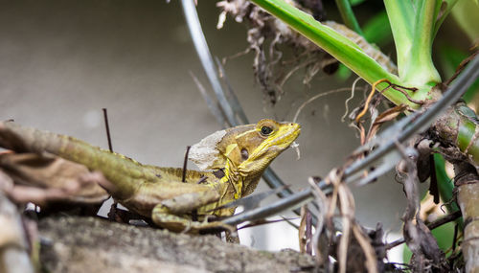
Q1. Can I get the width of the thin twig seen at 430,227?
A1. 0.1 inches

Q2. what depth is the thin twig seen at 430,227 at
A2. 12.3 inches

